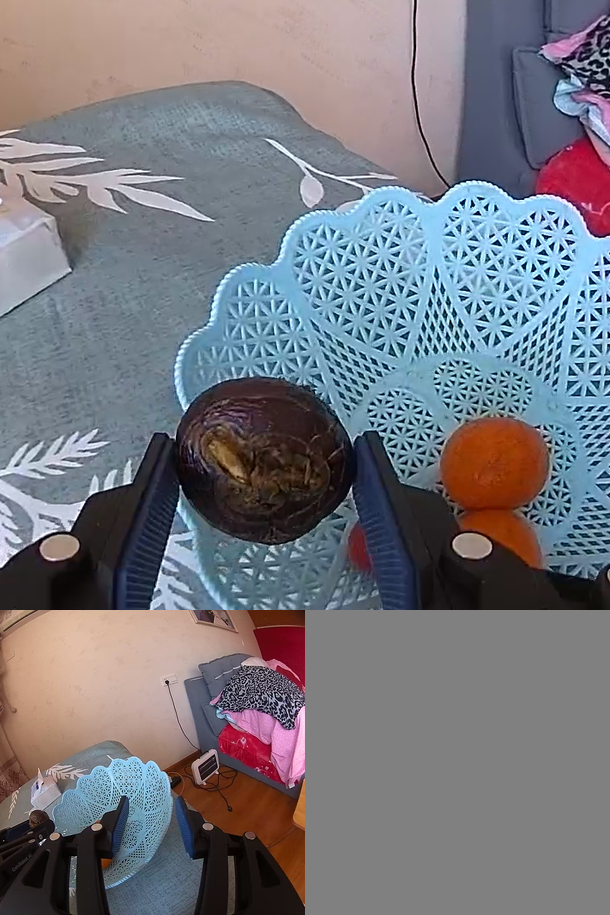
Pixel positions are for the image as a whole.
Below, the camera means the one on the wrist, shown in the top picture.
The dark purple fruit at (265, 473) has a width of 0.04 m.
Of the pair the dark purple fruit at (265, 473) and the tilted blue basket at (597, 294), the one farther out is the tilted blue basket.
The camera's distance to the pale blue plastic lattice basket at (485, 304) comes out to 0.23 m.
